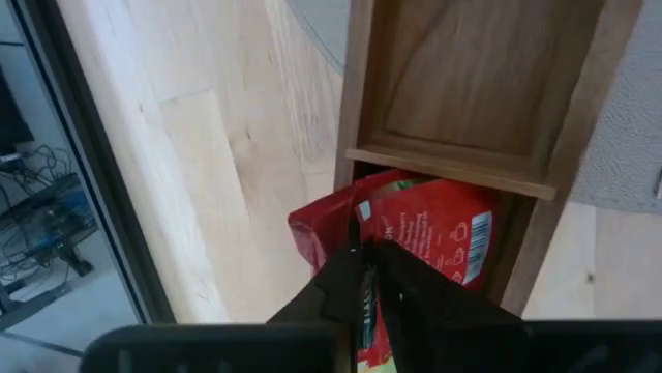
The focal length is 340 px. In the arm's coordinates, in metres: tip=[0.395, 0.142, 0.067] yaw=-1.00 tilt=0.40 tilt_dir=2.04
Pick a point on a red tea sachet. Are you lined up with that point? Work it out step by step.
Red tea sachet: pixel (429, 233)
Spot straight below the gripper: (406, 189)
Error right in the image ≈ 0.019 m
Error up in the image ≈ 0.001 m
Image right, in the arm's axes = (cos(yaw), sin(yaw)) = (cos(-1.00), sin(-1.00)) = (0.540, -0.841)
Image up, in the arm's axes = (-sin(yaw), cos(yaw)) = (0.841, 0.540)
Move = error right * image right + error up * image up = 0.019 * (0.540, -0.841) + 0.001 * (0.841, 0.540) = (0.011, -0.015) m
Target = tip + move = (0.395, 0.142) + (0.011, -0.015) = (0.406, 0.127) m
Distance to move = sqrt(0.011^2 + (-0.015)^2) = 0.019 m
Lined up (within 0.02 m)? 0.019 < 0.02, so yes
